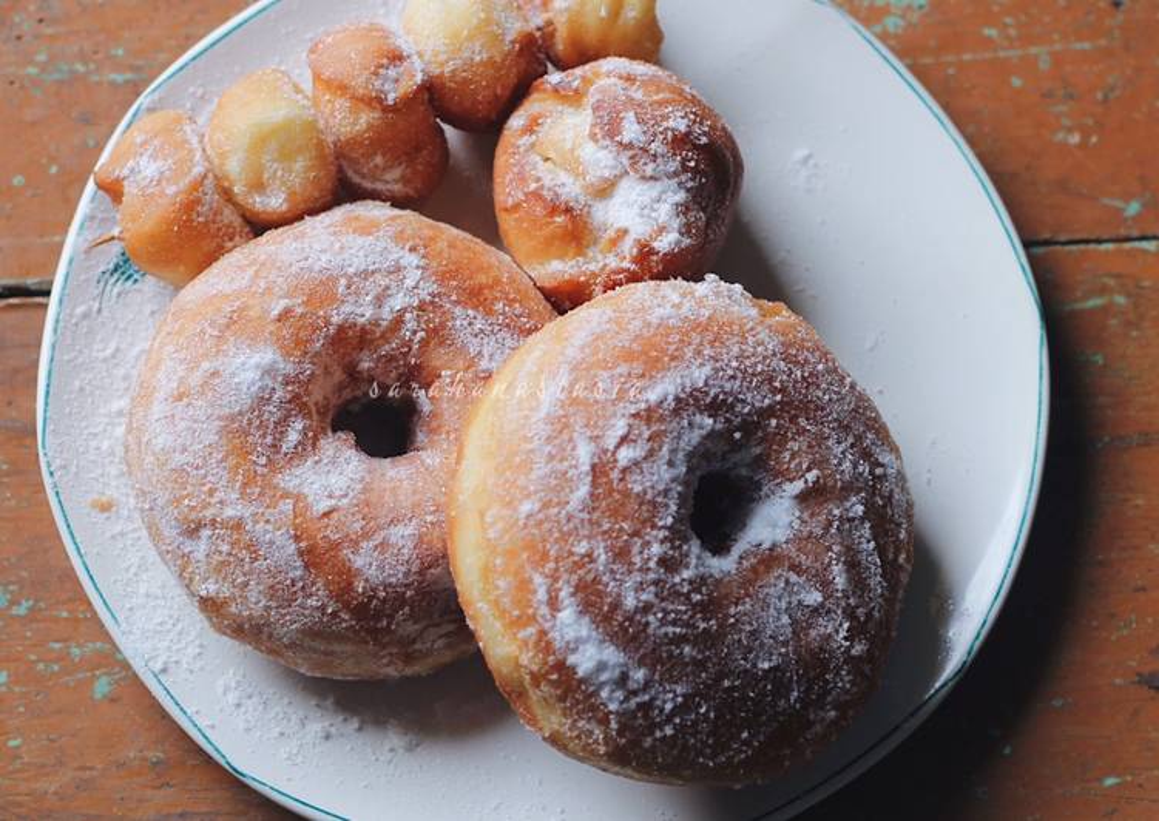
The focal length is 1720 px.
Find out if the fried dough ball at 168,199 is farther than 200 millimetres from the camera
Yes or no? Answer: yes
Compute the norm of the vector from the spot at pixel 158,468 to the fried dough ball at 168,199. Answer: 54 millimetres
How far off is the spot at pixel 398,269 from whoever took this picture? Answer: 323 millimetres
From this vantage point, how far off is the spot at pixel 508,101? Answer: 344 millimetres
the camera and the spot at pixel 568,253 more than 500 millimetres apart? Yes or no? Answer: no
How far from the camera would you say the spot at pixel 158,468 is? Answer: 314 millimetres
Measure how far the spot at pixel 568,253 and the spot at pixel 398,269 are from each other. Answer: 33 millimetres
